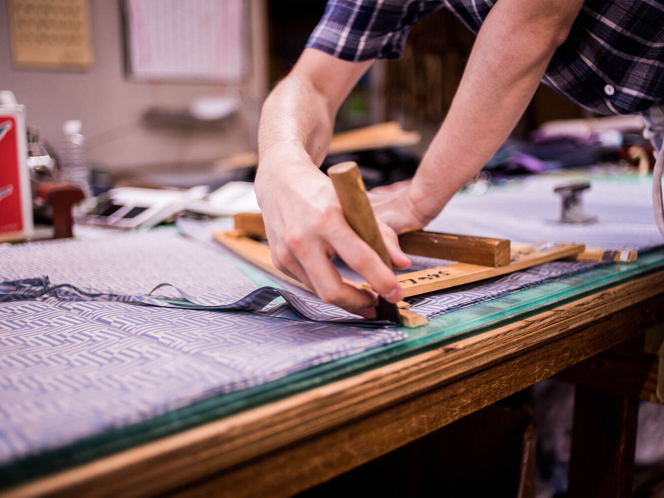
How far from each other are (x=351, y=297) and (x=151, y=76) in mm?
2127

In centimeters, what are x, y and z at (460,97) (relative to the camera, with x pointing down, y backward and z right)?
(-19, -68, 16)

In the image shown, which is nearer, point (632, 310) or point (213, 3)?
point (632, 310)

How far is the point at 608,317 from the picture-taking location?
674 mm

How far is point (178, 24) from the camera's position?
2.37 m

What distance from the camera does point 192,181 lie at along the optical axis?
5.82 ft

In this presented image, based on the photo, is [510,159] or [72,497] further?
[510,159]

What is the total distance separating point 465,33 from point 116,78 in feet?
7.77

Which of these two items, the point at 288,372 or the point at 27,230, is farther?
the point at 27,230

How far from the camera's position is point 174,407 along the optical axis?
34 centimetres

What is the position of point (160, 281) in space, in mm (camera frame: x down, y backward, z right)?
(40, -691, -210)

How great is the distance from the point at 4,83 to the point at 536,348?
79.6 inches

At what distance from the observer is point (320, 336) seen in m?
0.46

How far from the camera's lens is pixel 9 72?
6.37 feet

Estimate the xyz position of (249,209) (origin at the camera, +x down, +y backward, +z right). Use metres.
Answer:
(-0.09, -1.28, -0.19)

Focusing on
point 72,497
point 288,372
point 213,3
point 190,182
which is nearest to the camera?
point 72,497

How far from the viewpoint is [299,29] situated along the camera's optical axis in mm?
3505

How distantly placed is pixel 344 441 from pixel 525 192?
1400 millimetres

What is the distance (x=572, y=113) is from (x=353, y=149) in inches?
105

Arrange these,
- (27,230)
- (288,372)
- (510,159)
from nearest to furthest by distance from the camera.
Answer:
(288,372), (27,230), (510,159)

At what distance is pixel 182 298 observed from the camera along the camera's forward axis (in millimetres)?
597

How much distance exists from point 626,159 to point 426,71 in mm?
1605

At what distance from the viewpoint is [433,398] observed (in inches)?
18.7
